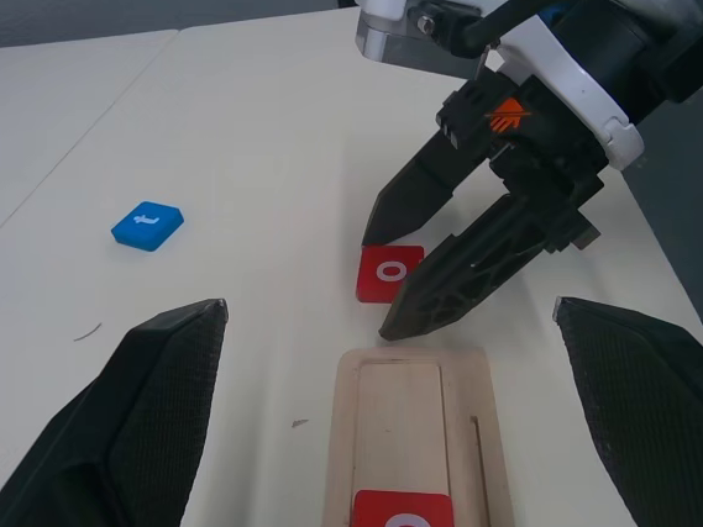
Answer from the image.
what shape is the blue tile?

it's a flat square with slightly rounded corners.

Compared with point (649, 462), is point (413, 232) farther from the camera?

yes

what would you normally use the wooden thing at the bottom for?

it looks like a holder for slotting letter tiles into.

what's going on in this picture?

a black robot gripper is closing around a red letter tile on a white table, with a blue tile off to the left and a wooden holder with another red tile in front.

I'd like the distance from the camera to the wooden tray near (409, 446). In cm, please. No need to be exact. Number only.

19

